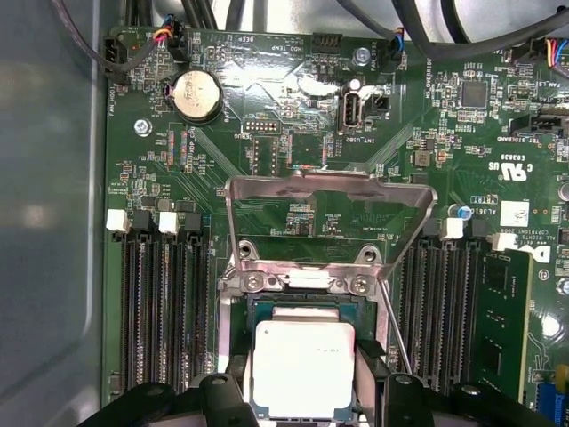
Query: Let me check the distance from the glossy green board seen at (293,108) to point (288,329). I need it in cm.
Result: 9.7 cm
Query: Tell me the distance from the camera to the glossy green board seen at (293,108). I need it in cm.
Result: 15.8 cm
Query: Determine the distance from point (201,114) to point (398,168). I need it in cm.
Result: 9.1 cm
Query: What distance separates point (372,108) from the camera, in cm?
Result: 15.4 cm
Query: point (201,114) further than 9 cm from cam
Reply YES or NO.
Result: YES
